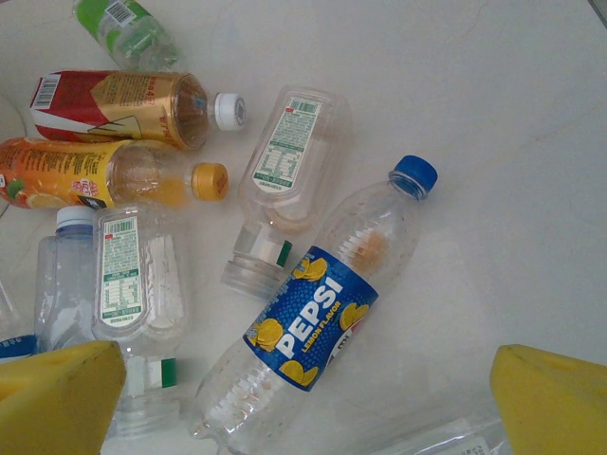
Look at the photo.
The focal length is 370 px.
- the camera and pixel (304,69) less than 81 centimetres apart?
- yes
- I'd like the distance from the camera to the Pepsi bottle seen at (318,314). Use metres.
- 0.224 metres
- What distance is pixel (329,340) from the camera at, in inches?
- 8.9 inches
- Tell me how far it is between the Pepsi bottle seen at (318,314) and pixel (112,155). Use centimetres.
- 20.0 centimetres
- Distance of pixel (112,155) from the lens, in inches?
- 11.3 inches
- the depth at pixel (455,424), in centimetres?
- 20.1 centimetres
